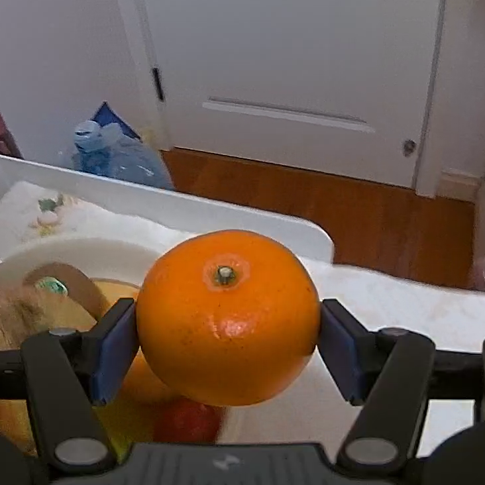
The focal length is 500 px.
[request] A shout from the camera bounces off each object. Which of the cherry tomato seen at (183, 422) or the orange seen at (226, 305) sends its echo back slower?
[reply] the cherry tomato
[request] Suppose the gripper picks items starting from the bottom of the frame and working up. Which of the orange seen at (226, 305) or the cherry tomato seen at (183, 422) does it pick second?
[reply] the orange
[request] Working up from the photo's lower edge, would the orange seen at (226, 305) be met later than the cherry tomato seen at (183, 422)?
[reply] yes
